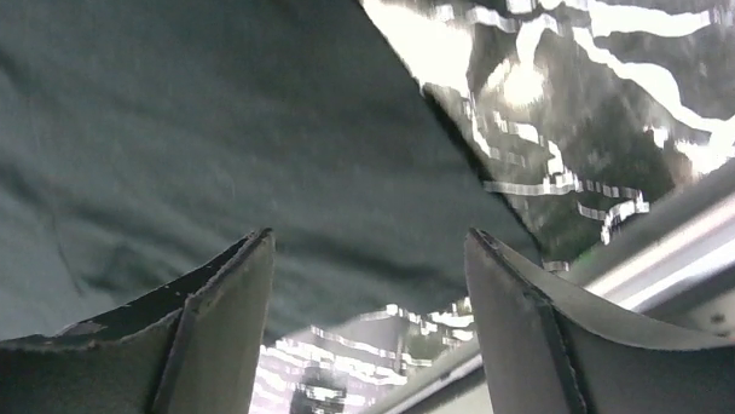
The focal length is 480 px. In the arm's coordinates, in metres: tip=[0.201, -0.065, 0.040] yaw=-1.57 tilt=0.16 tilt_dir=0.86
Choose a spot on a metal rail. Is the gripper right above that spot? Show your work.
Metal rail: pixel (671, 241)
Where the gripper would land: (380, 164)
Gap right in the picture ~ 0.121 m
Gap up in the picture ~ -0.037 m
Picture right, in the arm's axes = (cos(yaw), sin(yaw)) = (cos(-1.57), sin(-1.57)) = (0.001, -1.000)
Picture up, in the arm's axes = (-sin(yaw), cos(yaw)) = (1.000, 0.001)
Move = gap right * picture right + gap up * picture up = 0.121 * (0.001, -1.000) + (-0.037) * (1.000, 0.001) = (-0.037, -0.121) m
New position = tip + move = (0.201, -0.065) + (-0.037, -0.121) = (0.164, -0.186) m
Distance to move = sqrt((-0.037)**2 + (-0.121)**2) = 0.127 m
Lined up (within 0.02 m)? 0.127 >= 0.02, so no
